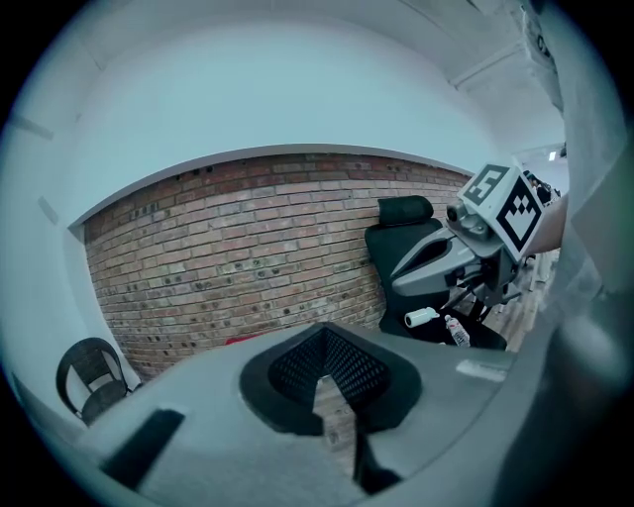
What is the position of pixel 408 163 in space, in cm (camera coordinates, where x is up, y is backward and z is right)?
(64.6, -91.4, 65.2)

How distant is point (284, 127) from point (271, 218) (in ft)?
1.44

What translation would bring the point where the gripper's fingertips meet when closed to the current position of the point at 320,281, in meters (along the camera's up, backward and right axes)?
(-0.117, -0.720, -0.005)

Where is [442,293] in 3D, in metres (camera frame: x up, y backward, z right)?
(-0.266, -0.769, 0.769)

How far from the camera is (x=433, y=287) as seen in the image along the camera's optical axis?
0.15 m

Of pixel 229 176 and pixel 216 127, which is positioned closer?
pixel 216 127

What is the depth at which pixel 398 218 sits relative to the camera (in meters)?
0.74

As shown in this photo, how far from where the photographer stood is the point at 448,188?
42.19 inches

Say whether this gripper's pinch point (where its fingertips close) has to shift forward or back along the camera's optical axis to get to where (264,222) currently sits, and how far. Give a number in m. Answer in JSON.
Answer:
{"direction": "forward", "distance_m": 0.609}

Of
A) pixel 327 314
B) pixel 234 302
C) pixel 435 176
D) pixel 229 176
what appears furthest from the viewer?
pixel 435 176

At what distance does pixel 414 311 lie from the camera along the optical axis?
0.74 meters

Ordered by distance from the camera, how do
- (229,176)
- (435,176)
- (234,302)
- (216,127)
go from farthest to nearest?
(435,176) → (234,302) → (229,176) → (216,127)

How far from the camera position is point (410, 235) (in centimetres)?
75.3

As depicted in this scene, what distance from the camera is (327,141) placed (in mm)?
611

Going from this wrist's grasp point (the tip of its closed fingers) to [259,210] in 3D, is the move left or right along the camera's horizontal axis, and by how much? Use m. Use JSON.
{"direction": "left", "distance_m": 0.312}

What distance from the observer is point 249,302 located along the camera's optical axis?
73.6 cm

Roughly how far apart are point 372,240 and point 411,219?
268 mm

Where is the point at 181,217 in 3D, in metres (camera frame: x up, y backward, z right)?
(0.176, -0.597, -0.709)

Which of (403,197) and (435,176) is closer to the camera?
(403,197)

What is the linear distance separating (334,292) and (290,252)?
350mm

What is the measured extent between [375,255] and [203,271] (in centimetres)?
89.8

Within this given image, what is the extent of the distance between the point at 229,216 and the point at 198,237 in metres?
0.20

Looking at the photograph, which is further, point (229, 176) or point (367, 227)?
point (367, 227)

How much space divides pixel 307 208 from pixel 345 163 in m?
0.35

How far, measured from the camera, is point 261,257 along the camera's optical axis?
73.2 centimetres

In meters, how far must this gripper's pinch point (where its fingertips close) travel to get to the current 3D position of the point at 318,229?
0.71

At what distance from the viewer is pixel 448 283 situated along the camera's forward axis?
139mm
